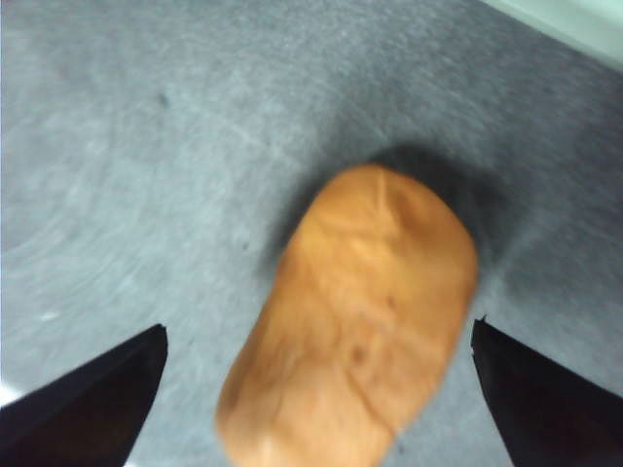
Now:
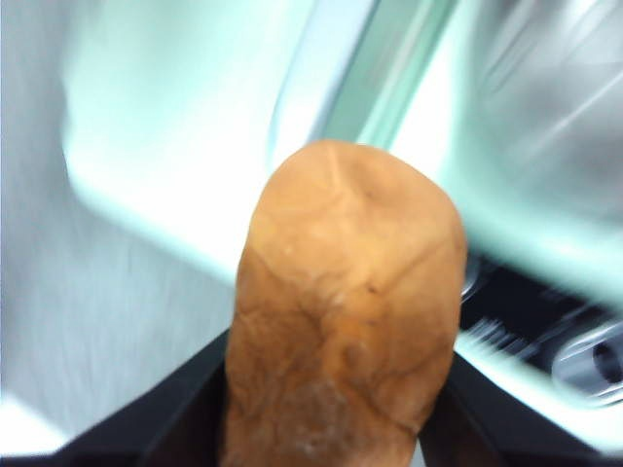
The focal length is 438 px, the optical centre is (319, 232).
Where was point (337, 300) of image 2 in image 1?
moved
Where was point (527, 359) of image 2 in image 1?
out of view
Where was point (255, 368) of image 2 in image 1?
moved
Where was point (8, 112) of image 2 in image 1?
out of view
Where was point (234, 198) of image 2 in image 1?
out of view
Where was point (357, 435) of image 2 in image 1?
moved
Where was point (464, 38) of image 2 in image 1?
out of view
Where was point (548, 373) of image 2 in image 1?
out of view
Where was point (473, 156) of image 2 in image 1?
out of view
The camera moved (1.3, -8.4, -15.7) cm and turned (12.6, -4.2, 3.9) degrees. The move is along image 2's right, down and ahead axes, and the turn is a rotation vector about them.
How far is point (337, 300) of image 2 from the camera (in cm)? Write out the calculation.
In image 1: it moved, so can't triangulate
Depth ≈ 8.3 cm
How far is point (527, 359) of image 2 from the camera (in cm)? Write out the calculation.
In image 1: out of view, so can't triangulate
Depth ≈ 21.6 cm
